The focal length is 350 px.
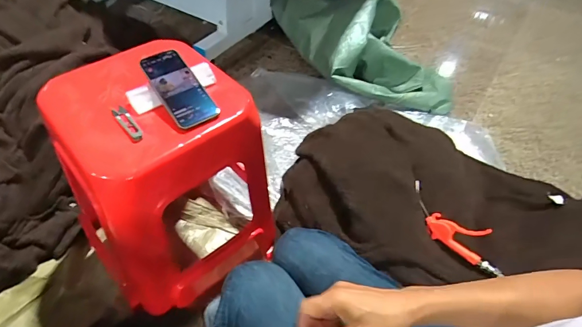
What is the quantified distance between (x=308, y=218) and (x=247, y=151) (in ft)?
1.07

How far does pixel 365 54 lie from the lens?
138.3 centimetres

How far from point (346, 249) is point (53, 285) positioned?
0.73 meters

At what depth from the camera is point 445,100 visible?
140.4 cm

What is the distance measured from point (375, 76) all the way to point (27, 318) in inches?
53.59

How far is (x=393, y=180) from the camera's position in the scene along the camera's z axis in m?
0.90

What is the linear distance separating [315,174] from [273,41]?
1.03m

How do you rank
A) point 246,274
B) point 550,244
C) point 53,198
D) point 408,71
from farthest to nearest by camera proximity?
point 408,71 > point 53,198 > point 550,244 > point 246,274

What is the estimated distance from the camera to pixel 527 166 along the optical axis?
52.10 inches

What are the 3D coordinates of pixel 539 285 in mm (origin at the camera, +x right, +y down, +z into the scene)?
(266, 132, 406)

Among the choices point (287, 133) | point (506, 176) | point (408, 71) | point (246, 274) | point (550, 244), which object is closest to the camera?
point (246, 274)

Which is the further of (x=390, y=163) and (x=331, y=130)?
(x=331, y=130)

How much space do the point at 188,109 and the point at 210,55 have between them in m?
1.01

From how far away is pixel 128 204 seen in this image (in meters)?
0.51

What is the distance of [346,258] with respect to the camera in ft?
1.75

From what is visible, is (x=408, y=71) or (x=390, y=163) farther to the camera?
(x=408, y=71)

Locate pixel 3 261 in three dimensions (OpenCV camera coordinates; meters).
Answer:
(-0.750, 0.255, 0.840)

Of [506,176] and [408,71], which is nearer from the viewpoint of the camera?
[506,176]

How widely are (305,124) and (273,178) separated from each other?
0.29m

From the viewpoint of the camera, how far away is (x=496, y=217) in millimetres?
902

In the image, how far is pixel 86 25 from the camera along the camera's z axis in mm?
1115

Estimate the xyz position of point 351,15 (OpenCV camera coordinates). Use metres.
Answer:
(0.226, -0.566, 1.374)

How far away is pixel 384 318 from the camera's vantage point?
391 millimetres
